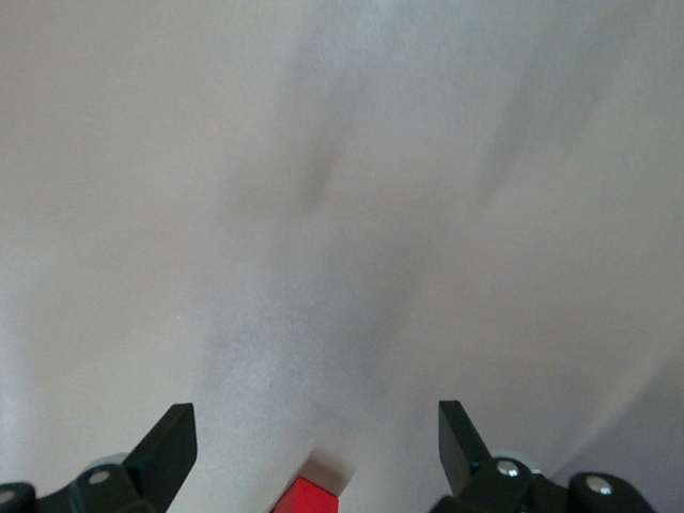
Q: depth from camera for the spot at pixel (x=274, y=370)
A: 275 millimetres
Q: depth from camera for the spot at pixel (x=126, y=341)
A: 273 millimetres
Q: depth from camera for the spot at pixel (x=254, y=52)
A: 216 millimetres
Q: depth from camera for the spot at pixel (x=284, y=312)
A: 262 millimetres
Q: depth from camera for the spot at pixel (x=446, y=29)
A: 209 millimetres
